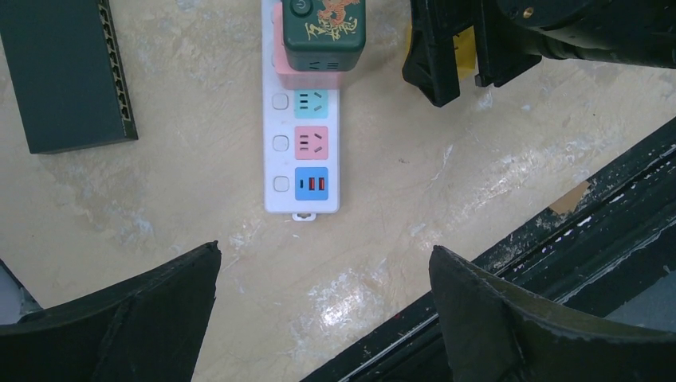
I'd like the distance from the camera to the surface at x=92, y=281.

389 mm.

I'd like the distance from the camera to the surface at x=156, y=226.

386 mm.

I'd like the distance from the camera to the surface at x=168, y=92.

374 mm.

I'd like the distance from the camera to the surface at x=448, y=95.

273 mm.

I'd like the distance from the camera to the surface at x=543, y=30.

146 mm.

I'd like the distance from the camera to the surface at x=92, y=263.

388 mm.

